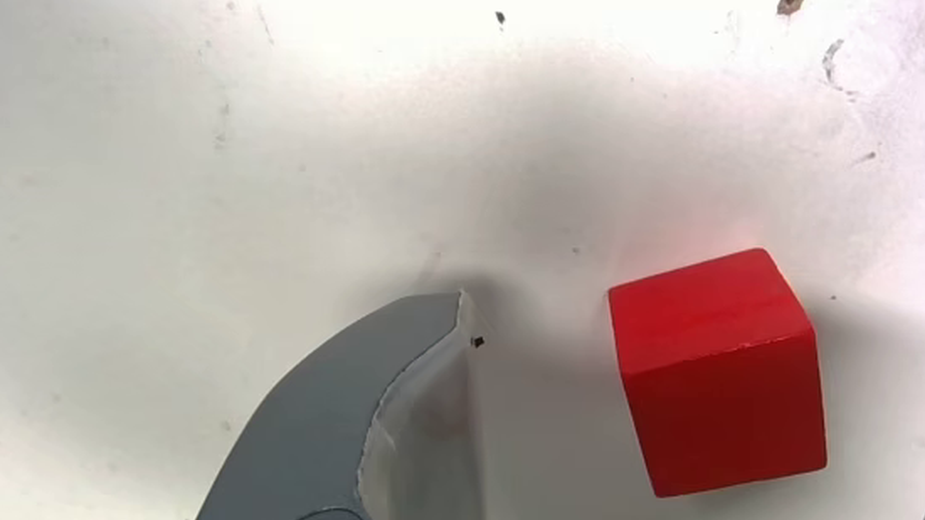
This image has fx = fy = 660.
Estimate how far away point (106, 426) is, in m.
0.224
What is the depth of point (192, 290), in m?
0.189
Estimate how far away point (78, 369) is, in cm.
21.1
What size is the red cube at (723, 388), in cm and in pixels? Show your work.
True size: about 5.4 cm
Edge pixels: (700, 264), (741, 481)
Apparent size = sqrt((741 - 700)^2 + (481 - 264)^2) = 221 px
